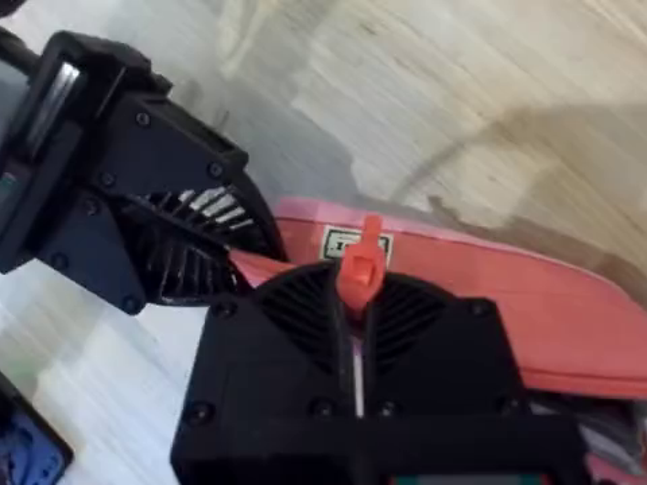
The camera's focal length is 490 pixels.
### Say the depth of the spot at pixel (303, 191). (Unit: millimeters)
339 mm

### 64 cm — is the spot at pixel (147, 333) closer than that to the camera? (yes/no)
yes

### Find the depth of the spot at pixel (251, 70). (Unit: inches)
13.3 in

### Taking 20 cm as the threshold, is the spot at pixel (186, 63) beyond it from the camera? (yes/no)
yes

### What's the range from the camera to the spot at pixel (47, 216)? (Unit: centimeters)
21.1 cm

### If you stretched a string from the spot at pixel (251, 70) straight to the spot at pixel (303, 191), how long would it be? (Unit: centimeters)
9.0 cm

